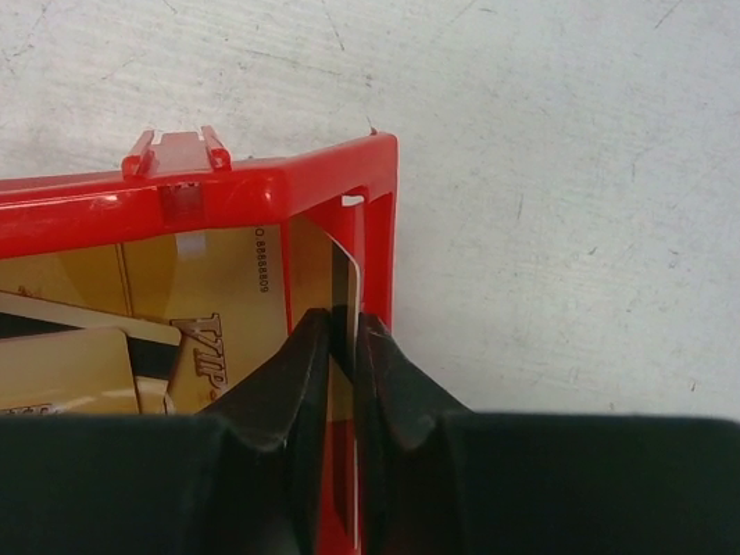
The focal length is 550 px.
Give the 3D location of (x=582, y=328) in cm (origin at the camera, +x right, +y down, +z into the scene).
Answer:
(8.7, 2.1, 22.7)

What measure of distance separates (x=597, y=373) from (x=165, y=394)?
0.550ft

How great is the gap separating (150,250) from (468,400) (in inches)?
5.22

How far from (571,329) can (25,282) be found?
0.645 feet

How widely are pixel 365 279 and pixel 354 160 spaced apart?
47 mm

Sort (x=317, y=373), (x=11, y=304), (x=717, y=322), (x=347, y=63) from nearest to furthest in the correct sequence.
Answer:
(x=317, y=373), (x=11, y=304), (x=347, y=63), (x=717, y=322)

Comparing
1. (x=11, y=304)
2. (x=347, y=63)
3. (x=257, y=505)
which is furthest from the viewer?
(x=347, y=63)

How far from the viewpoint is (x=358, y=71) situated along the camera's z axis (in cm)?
21.5

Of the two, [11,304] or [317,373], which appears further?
[11,304]

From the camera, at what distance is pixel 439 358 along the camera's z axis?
218 millimetres

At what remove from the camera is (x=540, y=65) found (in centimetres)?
22.7

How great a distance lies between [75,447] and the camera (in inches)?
1.26

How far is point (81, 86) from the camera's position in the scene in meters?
0.20

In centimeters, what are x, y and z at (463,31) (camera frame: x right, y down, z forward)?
(3.8, -10.2, 22.2)

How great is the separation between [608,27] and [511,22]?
0.144 ft

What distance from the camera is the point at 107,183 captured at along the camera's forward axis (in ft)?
0.28

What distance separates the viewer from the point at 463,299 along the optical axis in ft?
0.72

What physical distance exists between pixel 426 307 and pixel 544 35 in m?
0.12

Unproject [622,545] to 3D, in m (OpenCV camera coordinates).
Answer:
(0.013, 0.014, 0.030)

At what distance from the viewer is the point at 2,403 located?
15.6 cm

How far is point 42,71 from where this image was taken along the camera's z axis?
0.647 ft

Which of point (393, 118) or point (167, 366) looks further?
point (393, 118)

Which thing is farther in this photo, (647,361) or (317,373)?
(647,361)
